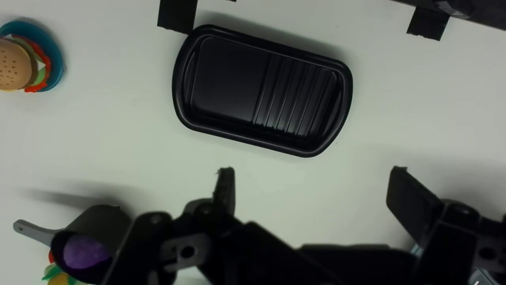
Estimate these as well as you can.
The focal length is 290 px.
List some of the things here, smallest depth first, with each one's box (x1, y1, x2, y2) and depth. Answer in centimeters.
toy hamburger: [0, 21, 63, 93], 38.5 cm
blue plate: [0, 21, 64, 92], 40.5 cm
black rectangular tray: [172, 25, 352, 157], 43.8 cm

